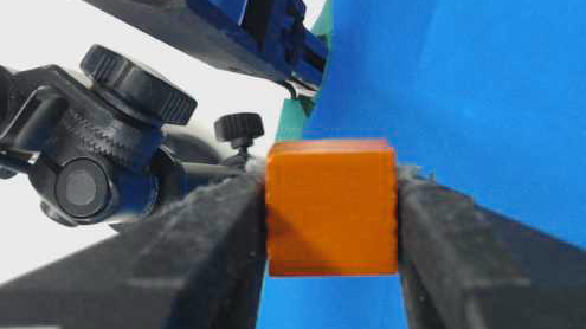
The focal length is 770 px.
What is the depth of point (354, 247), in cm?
13.4
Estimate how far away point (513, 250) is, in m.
0.103
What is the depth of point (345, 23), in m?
0.394
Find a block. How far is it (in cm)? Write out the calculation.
Location: (332, 188)
Endpoints: (268, 207), (395, 207)
Apparent size = 395 - 268 = 127 px
Real size: about 2.2 cm
Depth = focal length * real size / apparent size = 770 * 2.2 / 127 = 13.3 cm
